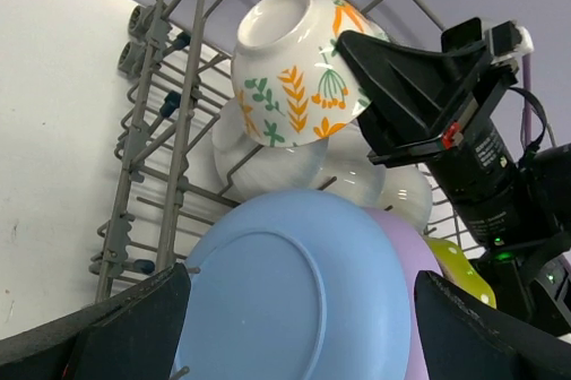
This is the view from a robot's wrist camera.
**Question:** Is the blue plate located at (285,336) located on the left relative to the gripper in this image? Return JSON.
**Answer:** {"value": true}

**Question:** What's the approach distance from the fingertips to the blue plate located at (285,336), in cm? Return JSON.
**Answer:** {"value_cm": 2.8}

